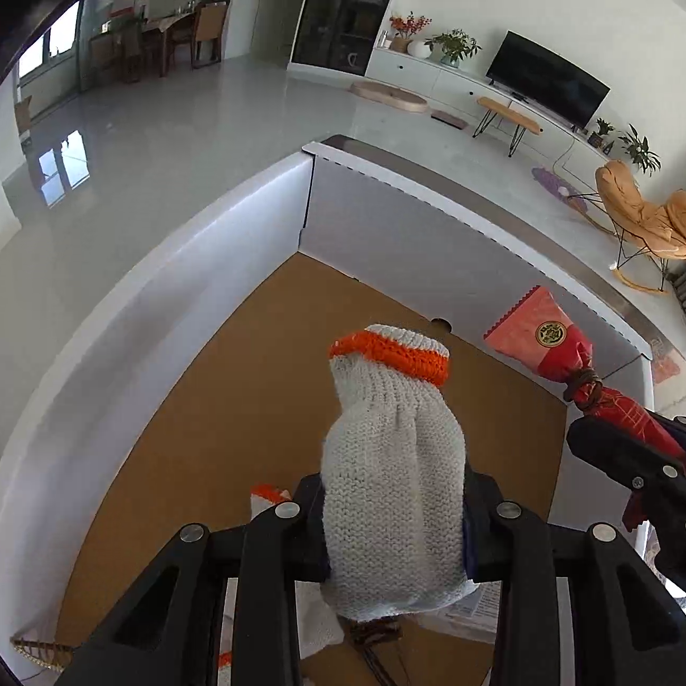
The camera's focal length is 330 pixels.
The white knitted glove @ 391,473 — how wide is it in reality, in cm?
It measures about 4.0 centimeters.

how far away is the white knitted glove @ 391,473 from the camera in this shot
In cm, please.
The camera is 8.3 centimeters from the white knitted glove @ 391,473.

